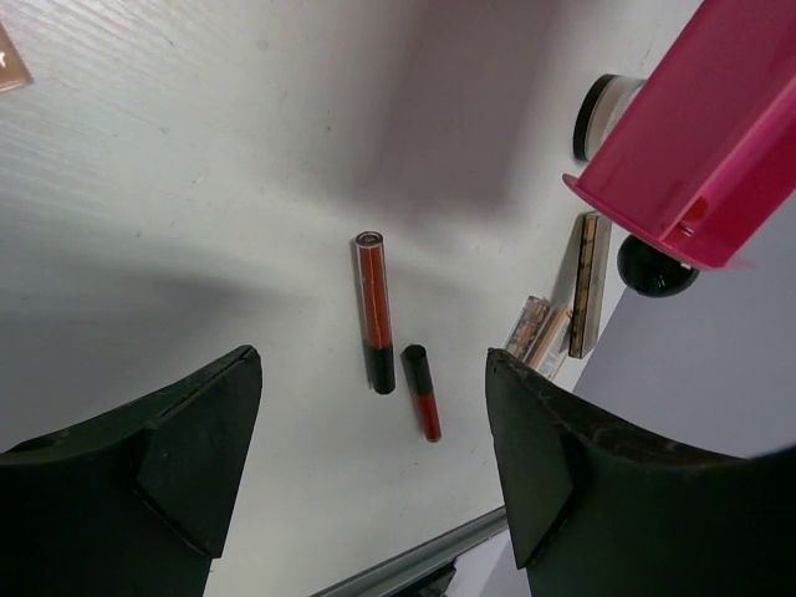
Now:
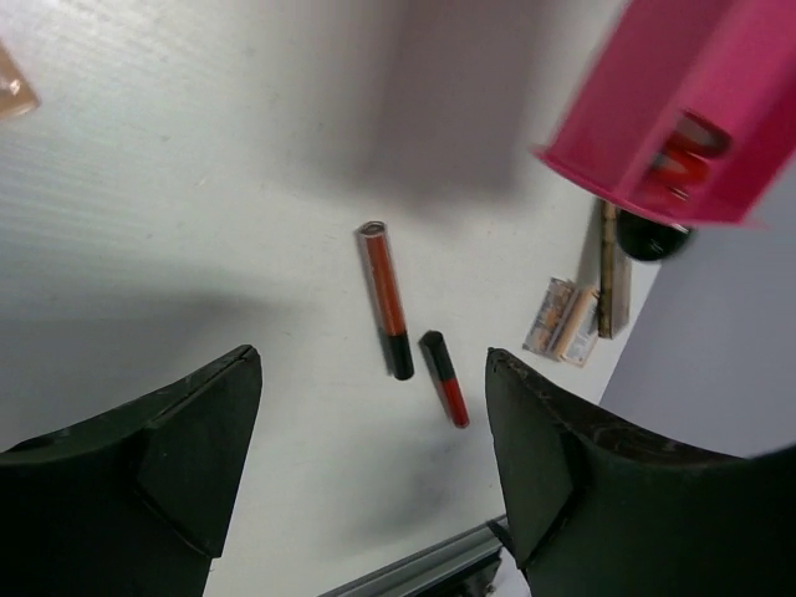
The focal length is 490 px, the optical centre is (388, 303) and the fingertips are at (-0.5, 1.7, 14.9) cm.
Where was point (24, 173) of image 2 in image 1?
[5, 157]
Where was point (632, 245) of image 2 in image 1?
[636, 277]
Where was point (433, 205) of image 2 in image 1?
[428, 219]
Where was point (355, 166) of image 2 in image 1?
[357, 172]
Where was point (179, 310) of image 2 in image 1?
[165, 312]
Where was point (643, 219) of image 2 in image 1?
[664, 255]
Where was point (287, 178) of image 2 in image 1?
[288, 181]
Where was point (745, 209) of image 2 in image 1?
[737, 248]
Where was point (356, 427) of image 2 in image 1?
[332, 439]
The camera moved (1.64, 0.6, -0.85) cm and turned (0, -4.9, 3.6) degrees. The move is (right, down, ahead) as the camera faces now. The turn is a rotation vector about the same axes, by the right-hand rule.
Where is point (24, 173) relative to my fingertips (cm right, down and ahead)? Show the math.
Match in image 1: (5, 157)
Lens distortion: small
With the camera's turn undone = (5, 157) rotated by (0, 4.9, -3.6) degrees = (61, 187)
Parallax in x = 61 - 24 = 37 px
Pixels from centre = 61 - 388 = -327 px
Depth = (focal length × move right - pixels from centre × move ahead) / parallax = (490 × 1.64 - (-327) × (-0.85)) / 37 = (803.6 - 277.95) / 37 = 525.65 / 37 = 14.2 cm
Right of the camera ≈ -10.7 cm
Down from the camera ≈ -3.8 cm
From the fingertips = (right, down, depth) - fingertips = (-10.7, -3.8, 14.2) - (-0.5, 1.7, 14.9) = (-10.2, -5.5, -0.7) cm
Between the fingers? no
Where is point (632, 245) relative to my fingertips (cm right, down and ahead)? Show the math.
Match in image 1: (636, 277)
Lens distortion: small
With the camera's turn undone = (636, 277) rotated by (0, 4.9, -3.6) degrees = (689, 258)
Parallax in x = 689 - 632 = 57 px
Pixels from centre = 689 - 388 = 301 px
Depth = (focal length × move right - pixels from centre × move ahead) / parallax = (490 × 1.64 - 301 × (-0.85)) / 57 = (803.6 - (-255.85)) / 57 = 1059.45 / 57 = 18.6 cm
Right of the camera = (x - centre x) × depth / focal length = (632 - 388) × 18.6 / 490 = 9.3 cm
Down from the camera = (y - centre y) × depth / focal length = (245 - 303) × 18.6 / 490 = -2.2 cm
From the fingertips = (right, down, depth) - fingertips = (9.3, -2.2, 18.6) - (-0.5, 1.7, 14.9) = (9.8, -3.9, 3.7) cm
Between the fingers? no
